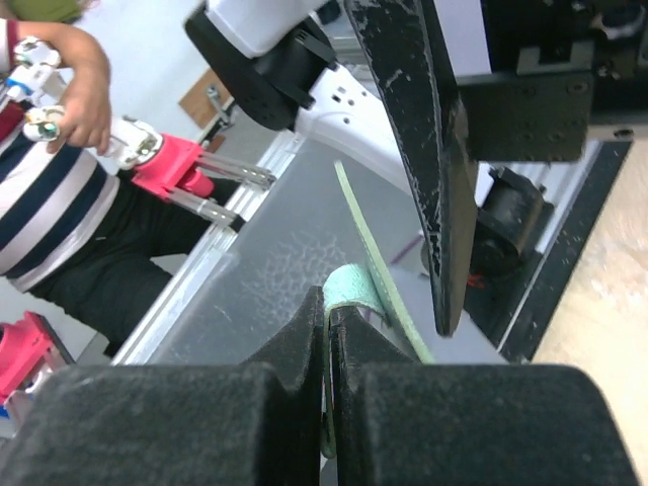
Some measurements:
Input: Please tell me the depth of the spot at pixel 224,138 as seen from the camera. Answer in inches.
Output: 104.2
Input: Need depth of the spot at pixel 350,353 from the camera. Answer in inches.
Output: 3.2
Input: Please tell me the depth of the spot at pixel 298,170 as seen from the camera. Answer in inches.
Output: 31.0
